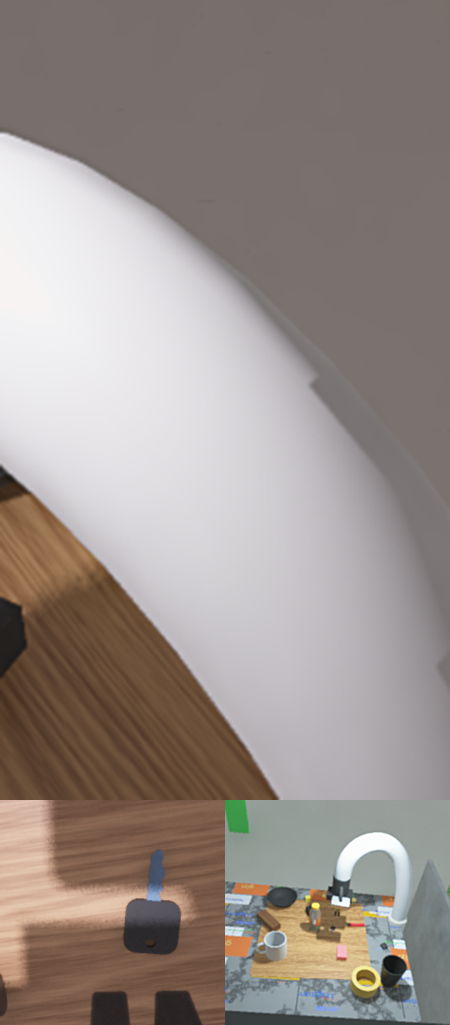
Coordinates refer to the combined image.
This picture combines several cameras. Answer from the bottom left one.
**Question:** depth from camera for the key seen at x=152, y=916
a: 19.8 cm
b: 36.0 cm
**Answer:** a

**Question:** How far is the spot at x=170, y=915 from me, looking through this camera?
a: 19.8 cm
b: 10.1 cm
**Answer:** a

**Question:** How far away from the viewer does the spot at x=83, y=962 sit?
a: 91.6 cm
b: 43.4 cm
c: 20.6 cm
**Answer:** c

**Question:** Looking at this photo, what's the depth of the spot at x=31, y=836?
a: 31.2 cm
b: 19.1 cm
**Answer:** b

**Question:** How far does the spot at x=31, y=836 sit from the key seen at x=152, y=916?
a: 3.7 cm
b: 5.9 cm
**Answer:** b

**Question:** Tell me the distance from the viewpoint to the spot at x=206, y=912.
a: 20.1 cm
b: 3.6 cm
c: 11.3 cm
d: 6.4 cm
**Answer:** a

